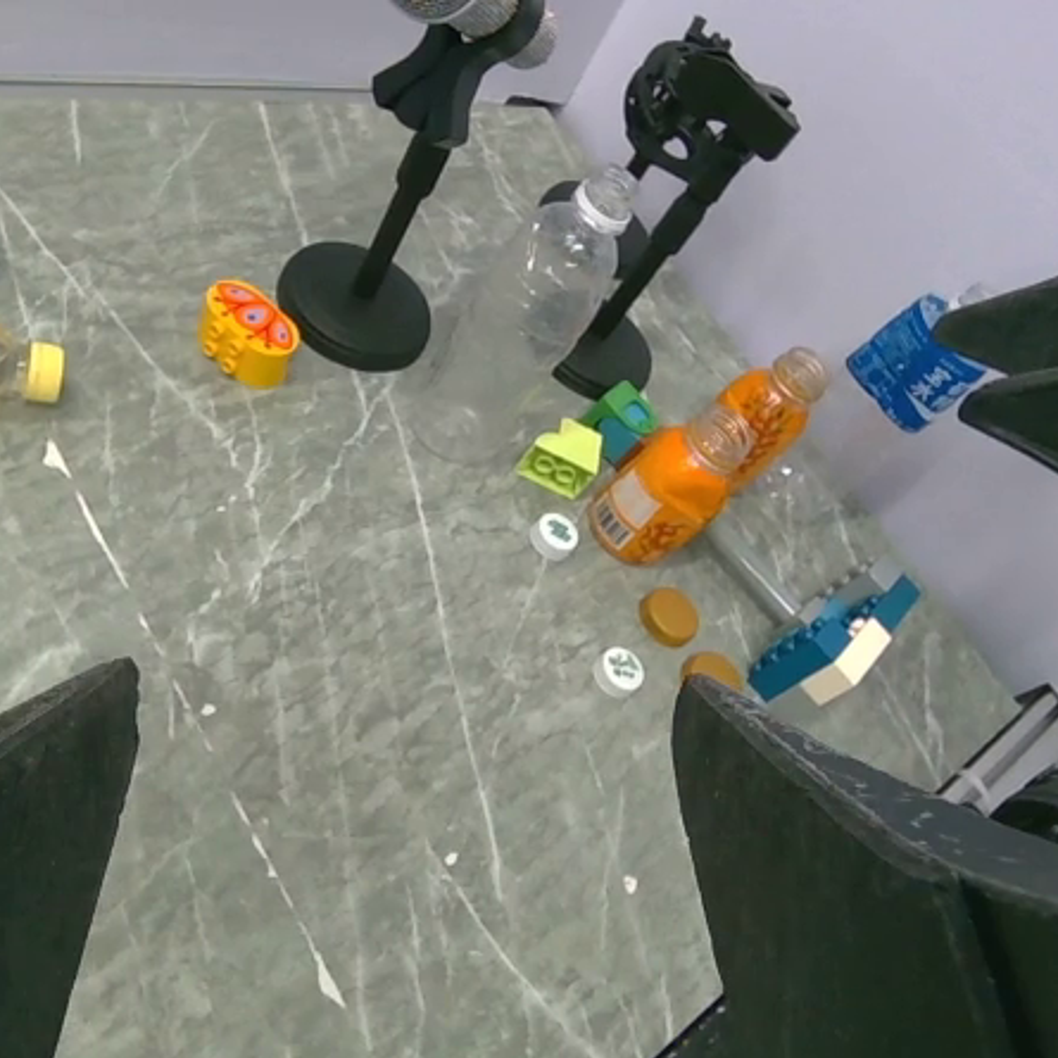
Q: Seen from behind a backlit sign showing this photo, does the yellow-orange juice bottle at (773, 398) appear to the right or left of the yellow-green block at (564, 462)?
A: left
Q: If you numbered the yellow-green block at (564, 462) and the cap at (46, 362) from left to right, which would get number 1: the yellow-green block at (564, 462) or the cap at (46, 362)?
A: the cap
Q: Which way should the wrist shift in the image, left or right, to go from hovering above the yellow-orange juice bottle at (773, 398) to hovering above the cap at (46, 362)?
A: left
